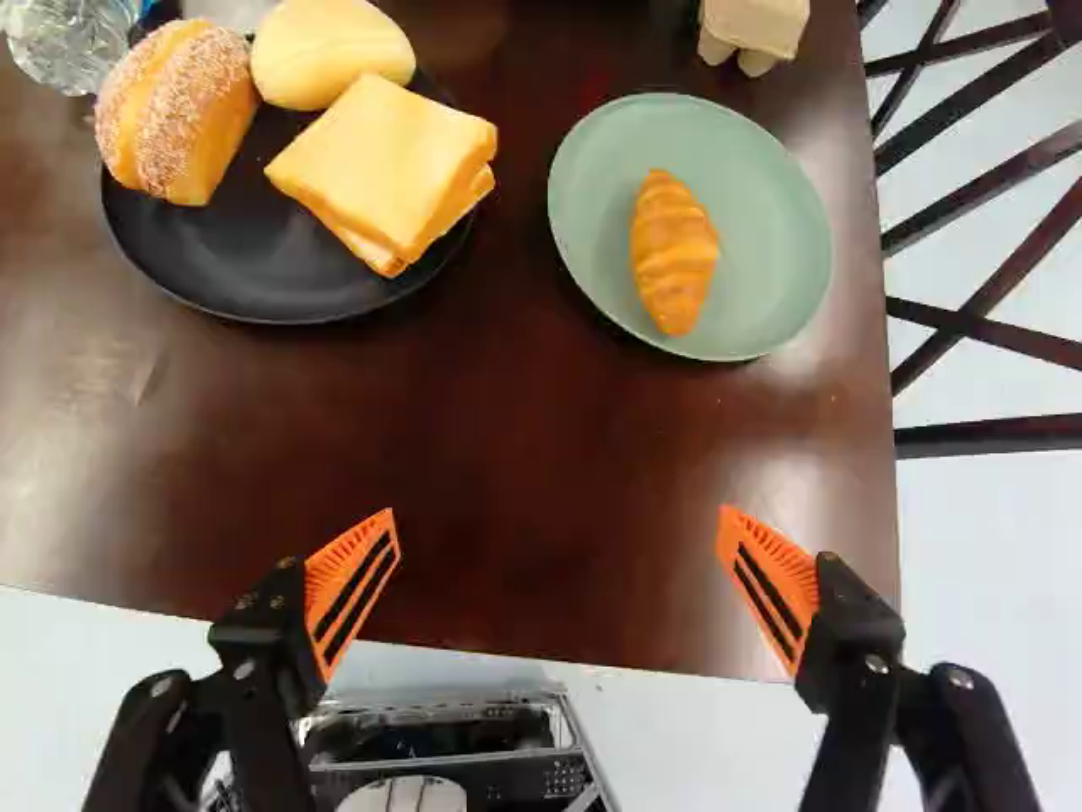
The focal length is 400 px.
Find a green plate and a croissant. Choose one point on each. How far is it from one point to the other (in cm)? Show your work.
Green plate: at (771, 274), depth ≈ 34.6 cm
Croissant: at (673, 237), depth ≈ 29.6 cm
Difference across the image ≈ 10.0 cm
Depth difference = 34.6 - 29.6 = 5.0 cm
Distance = √(difference across the image² + depth difference²) = √(10.0² + 5.0²) = 11.2 cm
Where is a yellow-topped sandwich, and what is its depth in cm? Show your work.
Pixel: (389, 168)
Edge pixels: (329, 228), (449, 108)
Size in pixels = √((449 - 329)² + (228 - 108)²) = 170 px
Real size ≈ 11.6 cm
Depth = focal length × real size / size in pixels = 400 × 11.6 / 170 = 27.3 cm
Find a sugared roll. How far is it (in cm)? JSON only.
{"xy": [178, 100], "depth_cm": 23.9}
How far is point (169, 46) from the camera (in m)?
0.241
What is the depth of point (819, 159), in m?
0.397
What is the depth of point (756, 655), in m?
0.279
